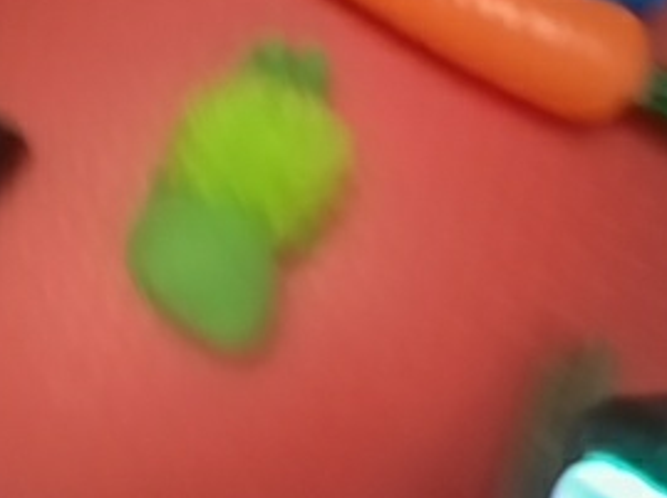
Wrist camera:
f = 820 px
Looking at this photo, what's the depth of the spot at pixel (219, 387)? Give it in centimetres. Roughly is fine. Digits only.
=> 21
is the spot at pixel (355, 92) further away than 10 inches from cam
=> no
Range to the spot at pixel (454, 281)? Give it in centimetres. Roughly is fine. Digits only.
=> 22
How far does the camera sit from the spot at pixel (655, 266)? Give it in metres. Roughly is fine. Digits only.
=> 0.22
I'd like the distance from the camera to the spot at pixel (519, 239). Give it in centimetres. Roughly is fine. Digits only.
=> 22
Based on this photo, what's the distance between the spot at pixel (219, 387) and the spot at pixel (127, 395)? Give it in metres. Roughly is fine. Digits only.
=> 0.02
